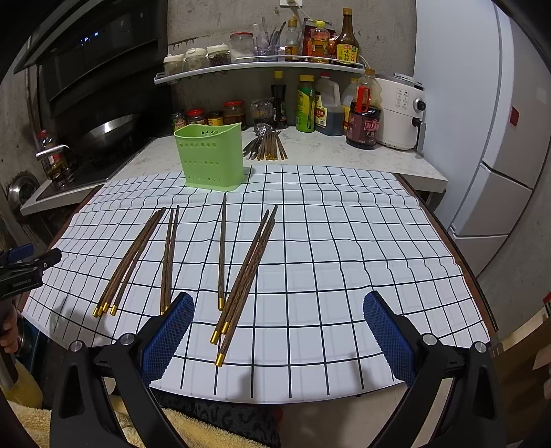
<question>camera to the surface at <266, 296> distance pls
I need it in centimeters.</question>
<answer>26.2cm</answer>
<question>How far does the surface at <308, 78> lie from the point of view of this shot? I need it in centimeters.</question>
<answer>62.9cm</answer>
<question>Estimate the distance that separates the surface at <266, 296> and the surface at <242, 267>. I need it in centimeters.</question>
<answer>5.5cm</answer>
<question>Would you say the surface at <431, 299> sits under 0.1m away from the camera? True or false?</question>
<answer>false</answer>
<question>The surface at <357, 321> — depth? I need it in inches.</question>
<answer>9.2in</answer>
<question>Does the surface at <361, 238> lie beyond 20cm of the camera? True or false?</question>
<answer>true</answer>
